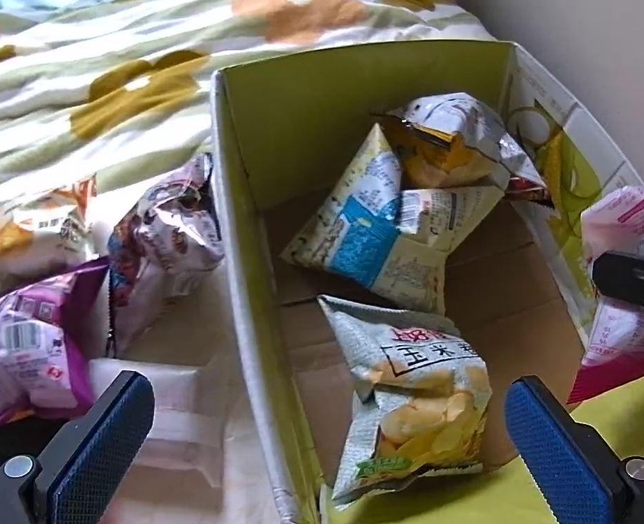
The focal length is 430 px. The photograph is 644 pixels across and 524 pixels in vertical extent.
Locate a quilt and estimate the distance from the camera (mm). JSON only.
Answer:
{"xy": [66, 60], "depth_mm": 795}

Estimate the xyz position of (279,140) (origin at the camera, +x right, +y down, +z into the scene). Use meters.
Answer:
(-0.034, -0.097, 0.331)

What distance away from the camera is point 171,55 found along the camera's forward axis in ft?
2.630

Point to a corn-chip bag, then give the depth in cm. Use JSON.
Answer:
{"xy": [416, 416], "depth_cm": 21.1}

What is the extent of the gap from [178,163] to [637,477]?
703mm

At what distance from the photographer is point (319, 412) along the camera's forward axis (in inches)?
10.37

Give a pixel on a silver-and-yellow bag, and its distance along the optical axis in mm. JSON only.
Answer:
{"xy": [458, 136], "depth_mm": 270}

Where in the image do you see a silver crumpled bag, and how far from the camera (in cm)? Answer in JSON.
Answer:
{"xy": [170, 234], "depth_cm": 26.3}

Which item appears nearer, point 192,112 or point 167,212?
point 167,212

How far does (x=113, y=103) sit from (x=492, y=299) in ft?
2.499

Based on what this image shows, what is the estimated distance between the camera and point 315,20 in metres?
0.882

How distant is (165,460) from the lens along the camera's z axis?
9.55 inches

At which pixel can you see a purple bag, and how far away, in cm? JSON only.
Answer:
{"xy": [31, 338], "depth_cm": 23.4}

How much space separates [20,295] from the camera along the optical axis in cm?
25.1

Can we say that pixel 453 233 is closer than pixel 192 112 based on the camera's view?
Yes

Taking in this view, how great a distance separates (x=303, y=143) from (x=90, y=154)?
529mm

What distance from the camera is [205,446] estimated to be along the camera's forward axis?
0.252 m

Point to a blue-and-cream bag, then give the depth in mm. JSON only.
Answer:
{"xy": [380, 234], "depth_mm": 278}

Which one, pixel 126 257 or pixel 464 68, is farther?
pixel 464 68

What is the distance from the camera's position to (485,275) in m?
0.327

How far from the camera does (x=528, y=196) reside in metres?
0.298

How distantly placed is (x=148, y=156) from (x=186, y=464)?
0.546 metres

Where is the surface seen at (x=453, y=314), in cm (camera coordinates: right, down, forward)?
(9.7, 3.9, 30.7)
